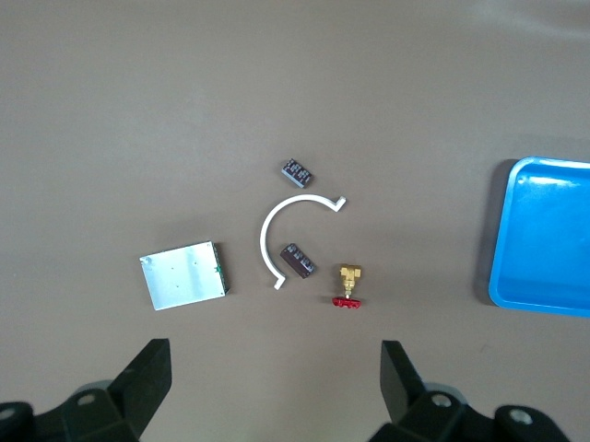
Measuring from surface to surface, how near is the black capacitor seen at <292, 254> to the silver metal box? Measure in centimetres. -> 10.4
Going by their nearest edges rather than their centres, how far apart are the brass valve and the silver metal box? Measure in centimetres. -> 19.7
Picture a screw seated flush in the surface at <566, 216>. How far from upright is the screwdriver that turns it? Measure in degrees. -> 0
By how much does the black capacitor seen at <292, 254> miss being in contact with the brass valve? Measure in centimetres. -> 4.5
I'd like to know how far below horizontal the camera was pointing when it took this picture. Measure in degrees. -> 84
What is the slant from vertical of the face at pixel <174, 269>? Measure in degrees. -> 89
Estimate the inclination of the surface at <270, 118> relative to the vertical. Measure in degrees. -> 90
